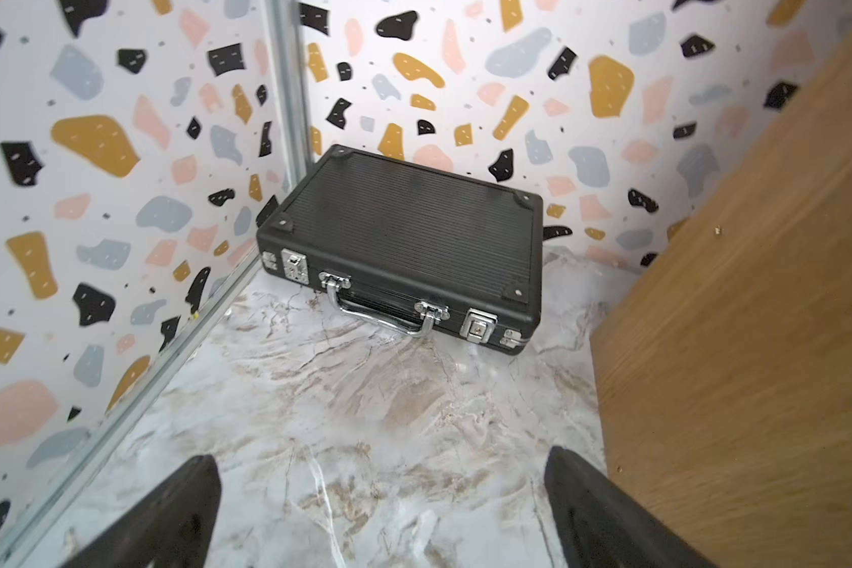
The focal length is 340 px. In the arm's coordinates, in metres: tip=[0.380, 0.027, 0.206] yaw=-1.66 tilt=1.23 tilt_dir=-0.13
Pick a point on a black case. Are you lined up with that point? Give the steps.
Black case: pixel (430, 236)
Where the gripper would land if it went straight down: (353, 561)
Error right in the image: about 0.067 m
Error up in the image: about 0.257 m
Image right, in the arm's axes = (cos(yaw), sin(yaw)) = (cos(-1.66), sin(-1.66)) = (-0.089, -0.996)
Image up, in the arm's axes = (-sin(yaw), cos(yaw)) = (0.996, -0.089)
Move = error right * image right + error up * image up = 0.067 * (-0.089, -0.996) + 0.257 * (0.996, -0.089) = (0.250, -0.090) m
Target = tip + move = (0.380, 0.027) + (0.250, -0.090) = (0.630, -0.063) m
Distance to move = sqrt(0.250^2 + (-0.090)^2) = 0.266 m
Lined up (within 0.02 m)? 0.266 >= 0.02, so no
